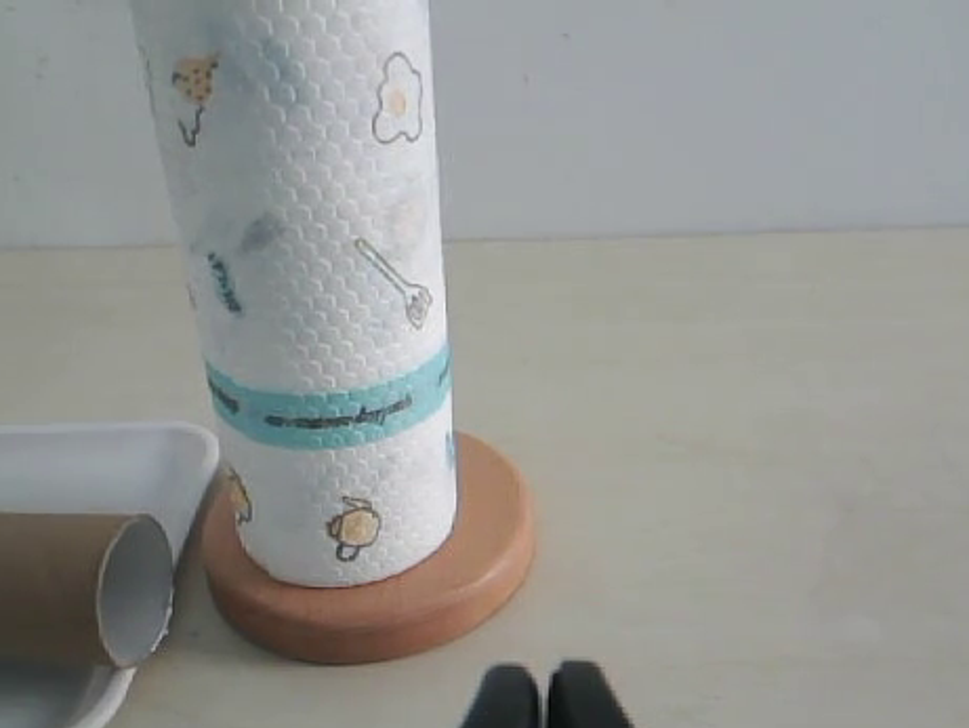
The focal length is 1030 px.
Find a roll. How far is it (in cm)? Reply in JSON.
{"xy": [291, 106], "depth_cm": 26.2}
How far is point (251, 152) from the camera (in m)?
0.27
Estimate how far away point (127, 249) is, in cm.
67.6
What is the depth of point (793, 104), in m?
0.62
